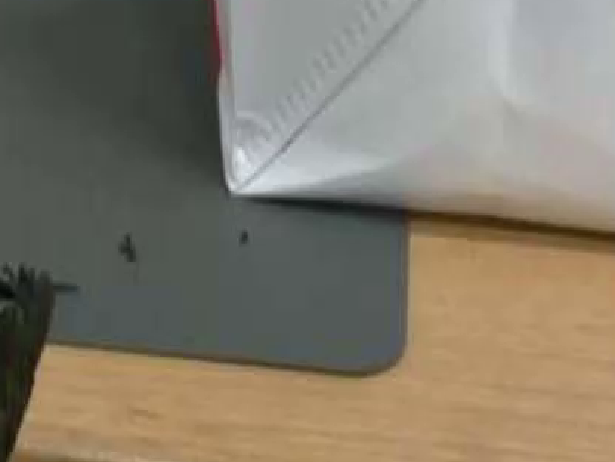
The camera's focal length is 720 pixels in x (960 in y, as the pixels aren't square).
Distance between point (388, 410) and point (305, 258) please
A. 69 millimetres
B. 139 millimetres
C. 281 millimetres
A
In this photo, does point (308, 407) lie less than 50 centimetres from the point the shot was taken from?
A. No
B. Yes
B
